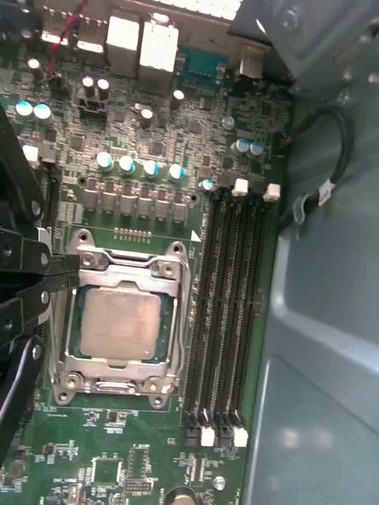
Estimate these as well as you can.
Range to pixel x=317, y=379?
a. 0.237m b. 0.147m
b
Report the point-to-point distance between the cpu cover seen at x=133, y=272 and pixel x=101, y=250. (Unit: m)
0.022m
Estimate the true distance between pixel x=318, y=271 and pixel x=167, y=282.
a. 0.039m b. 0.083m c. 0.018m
b
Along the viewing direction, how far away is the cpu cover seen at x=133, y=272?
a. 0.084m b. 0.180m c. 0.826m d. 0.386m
b
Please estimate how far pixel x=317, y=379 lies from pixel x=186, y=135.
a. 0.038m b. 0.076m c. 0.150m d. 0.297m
c
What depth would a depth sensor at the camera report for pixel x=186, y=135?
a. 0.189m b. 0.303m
a
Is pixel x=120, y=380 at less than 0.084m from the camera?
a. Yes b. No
b
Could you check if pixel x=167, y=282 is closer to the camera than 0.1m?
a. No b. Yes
a
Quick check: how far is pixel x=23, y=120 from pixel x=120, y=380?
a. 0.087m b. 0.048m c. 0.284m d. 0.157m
d
